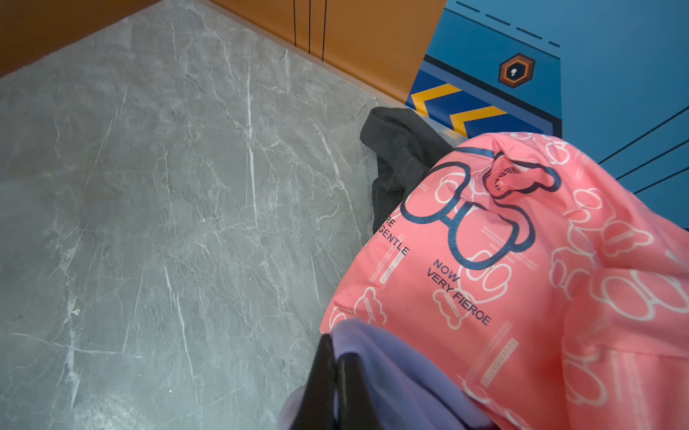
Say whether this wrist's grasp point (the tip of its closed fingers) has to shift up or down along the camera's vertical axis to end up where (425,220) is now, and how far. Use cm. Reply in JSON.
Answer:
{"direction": "up", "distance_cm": 4.0}

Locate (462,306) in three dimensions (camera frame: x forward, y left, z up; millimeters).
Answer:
(198, -102, -75)

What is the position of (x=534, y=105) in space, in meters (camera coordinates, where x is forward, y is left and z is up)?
(0.379, -0.308, 0.151)

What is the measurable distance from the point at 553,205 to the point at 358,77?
1.361 ft

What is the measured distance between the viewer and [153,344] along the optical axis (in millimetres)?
259

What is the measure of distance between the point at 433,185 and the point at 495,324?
4.67 inches

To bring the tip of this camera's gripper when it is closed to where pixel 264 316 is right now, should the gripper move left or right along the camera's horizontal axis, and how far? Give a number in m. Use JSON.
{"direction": "left", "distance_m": 0.084}

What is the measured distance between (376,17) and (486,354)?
470mm

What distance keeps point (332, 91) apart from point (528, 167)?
1.124ft

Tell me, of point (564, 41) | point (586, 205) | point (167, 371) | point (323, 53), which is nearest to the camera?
point (586, 205)

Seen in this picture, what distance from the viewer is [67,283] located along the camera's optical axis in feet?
0.905

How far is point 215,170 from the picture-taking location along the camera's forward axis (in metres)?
0.359

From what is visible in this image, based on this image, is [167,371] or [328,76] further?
[328,76]

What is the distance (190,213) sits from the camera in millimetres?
326

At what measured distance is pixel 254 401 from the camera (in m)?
0.247

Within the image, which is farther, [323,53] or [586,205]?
[323,53]

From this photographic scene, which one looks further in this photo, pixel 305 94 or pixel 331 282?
pixel 305 94

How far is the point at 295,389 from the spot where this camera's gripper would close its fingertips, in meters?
0.209

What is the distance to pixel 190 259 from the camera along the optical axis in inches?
11.82

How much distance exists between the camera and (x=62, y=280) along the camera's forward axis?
277 mm

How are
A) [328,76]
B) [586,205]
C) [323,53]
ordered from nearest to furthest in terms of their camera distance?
[586,205] < [328,76] < [323,53]

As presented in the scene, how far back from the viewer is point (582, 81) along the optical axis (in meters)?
0.330

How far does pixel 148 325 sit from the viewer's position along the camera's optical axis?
266mm

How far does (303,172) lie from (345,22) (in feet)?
0.942

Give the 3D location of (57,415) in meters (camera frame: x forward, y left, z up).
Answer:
(0.227, 0.263, -0.183)

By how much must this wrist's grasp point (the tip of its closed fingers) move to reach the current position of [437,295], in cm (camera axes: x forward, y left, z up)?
(11.1, -8.6, -1.9)

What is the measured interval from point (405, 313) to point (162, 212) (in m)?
0.325
